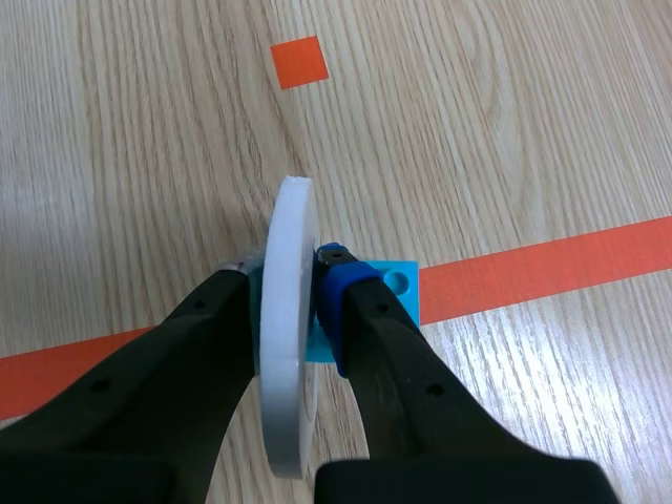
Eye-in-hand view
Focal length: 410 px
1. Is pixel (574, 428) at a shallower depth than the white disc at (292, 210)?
No.
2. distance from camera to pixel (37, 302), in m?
About 0.144m.
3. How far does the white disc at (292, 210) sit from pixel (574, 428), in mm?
About 134mm.
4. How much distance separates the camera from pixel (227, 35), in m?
About 0.167m.
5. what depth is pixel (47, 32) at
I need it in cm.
About 16.3cm.
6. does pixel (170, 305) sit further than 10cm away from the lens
Yes.
